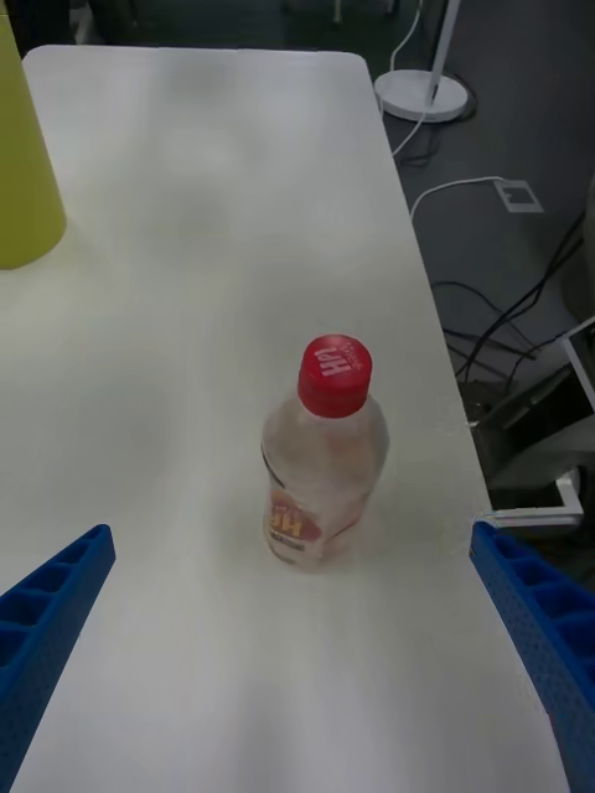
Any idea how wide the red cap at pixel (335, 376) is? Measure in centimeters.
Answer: Maybe 2.9 centimeters.
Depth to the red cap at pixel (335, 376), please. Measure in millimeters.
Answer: Roughly 202 millimeters.
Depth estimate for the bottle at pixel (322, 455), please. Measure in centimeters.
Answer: I'd say 22.9 centimeters.
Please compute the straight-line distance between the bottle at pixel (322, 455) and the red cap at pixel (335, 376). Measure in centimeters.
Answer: The distance is about 4.6 centimeters.
